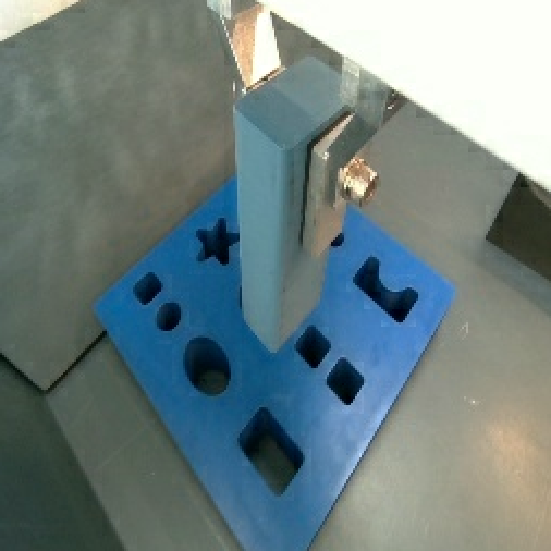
Q: What's the distance between point <316, 83> and point <46, 262> in centimetres?
A: 29.6
Q: Say how far point <262, 253> is from point <258, 384>. Answer in centimetres.
A: 13.2
Q: Is point <46, 262> less than 77 centimeters out from the lens?
A: Yes.
